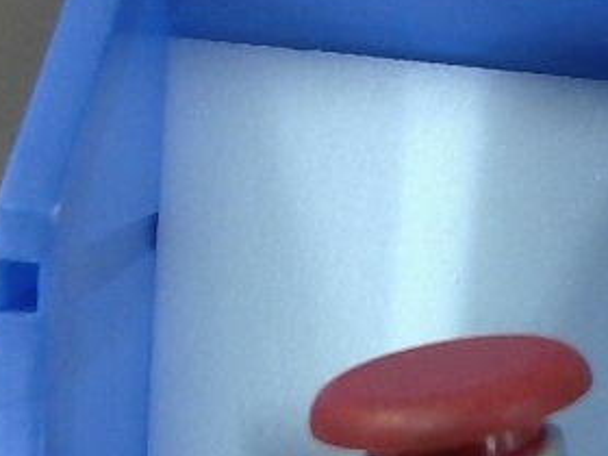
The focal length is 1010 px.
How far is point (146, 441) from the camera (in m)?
0.32
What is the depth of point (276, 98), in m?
0.31
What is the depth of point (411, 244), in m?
0.32
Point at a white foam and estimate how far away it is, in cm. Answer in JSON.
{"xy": [363, 207], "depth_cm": 31.5}
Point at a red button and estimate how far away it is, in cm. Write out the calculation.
Pixel: (454, 404)
Opposite edges: (315, 434), (588, 384)
Apparent size = sqrt((588 - 315)**2 + (434 - 384)**2) = 278 px
Physical size ~ 4.2 cm
Depth = focal length * physical size / apparent size = 1010 * 4.2 / 278 = 15.3 cm
